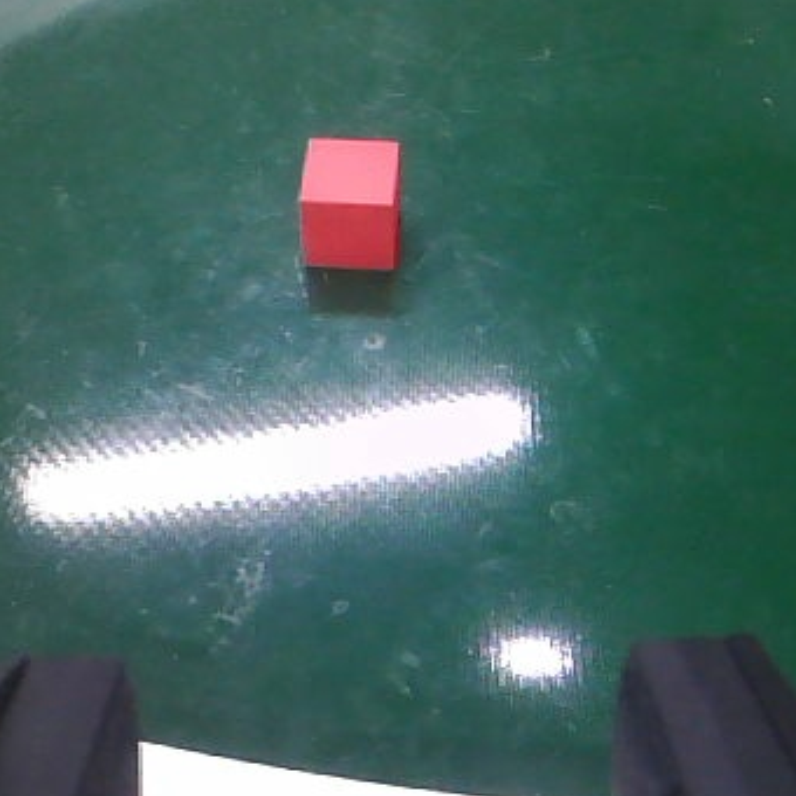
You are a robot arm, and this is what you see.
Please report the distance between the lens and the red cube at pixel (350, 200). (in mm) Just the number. 418
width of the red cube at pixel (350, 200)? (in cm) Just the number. 4
